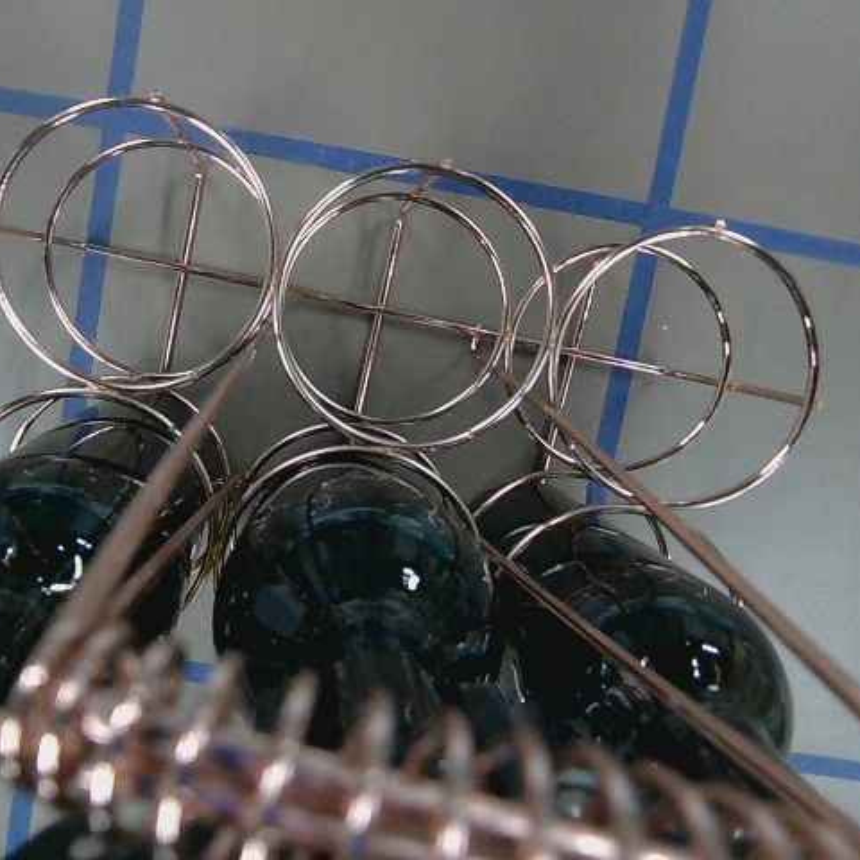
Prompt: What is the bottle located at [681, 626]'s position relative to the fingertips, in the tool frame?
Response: Right: 3.1 inches / up: 0.2 inches / forward: 1.9 inches.

